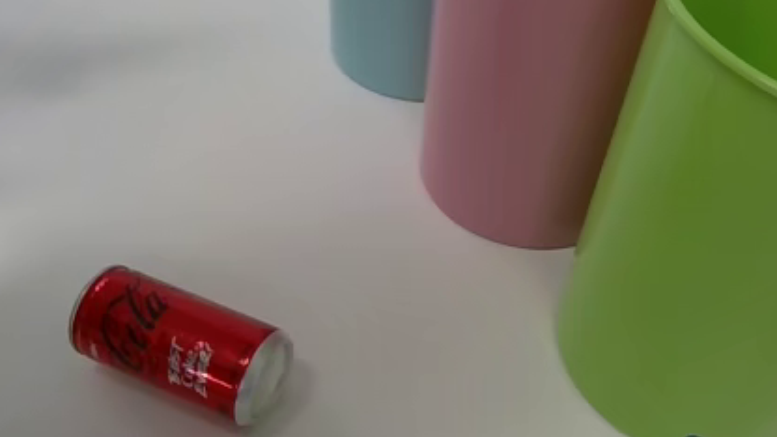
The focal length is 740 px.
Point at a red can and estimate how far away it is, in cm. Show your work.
Pixel: (240, 368)
Edge pixels: (80, 296), (281, 386)
Apparent size = √((281 - 80)² + (386 - 296)²) = 220 px
Real size ≈ 11.1 cm
Distance = focal length · real size / apparent size = 740 · 11.1 / 220 = 37.3 cm
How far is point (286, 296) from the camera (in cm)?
44.3
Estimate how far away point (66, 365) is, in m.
0.401
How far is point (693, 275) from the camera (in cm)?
30.1
